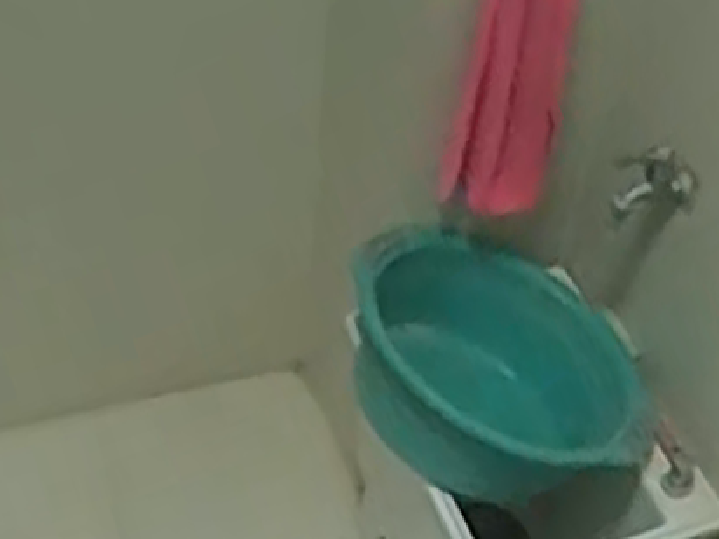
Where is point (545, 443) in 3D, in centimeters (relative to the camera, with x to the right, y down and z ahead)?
(21.3, 20.0, 151.9)

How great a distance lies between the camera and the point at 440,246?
161.4 centimetres

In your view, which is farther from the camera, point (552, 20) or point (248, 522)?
point (248, 522)

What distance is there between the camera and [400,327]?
5.349 feet

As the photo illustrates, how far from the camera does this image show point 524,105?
146.1cm

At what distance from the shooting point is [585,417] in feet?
4.979

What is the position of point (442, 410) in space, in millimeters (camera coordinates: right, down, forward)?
(97, 165, 1555)

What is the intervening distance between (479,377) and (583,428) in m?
0.134

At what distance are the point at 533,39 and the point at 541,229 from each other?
36.2cm

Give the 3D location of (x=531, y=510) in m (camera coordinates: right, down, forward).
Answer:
(0.199, 0.278, 1.532)

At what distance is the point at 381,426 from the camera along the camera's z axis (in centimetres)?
157.5

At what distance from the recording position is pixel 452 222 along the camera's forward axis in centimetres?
158.9

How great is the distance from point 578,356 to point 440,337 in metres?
0.163

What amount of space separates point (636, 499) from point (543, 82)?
0.480 meters

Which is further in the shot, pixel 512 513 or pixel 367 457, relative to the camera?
pixel 367 457

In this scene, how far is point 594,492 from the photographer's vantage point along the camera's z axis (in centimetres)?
150.5

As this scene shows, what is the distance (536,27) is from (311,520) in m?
0.841

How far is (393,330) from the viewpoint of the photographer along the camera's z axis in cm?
162.9

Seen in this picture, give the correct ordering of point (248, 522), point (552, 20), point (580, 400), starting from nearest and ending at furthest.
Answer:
point (552, 20) → point (580, 400) → point (248, 522)

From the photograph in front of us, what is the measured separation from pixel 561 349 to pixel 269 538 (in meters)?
0.563

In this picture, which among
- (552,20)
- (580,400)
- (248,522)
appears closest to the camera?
(552,20)

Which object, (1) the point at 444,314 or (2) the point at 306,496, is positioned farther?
(2) the point at 306,496

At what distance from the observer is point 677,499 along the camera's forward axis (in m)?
1.487
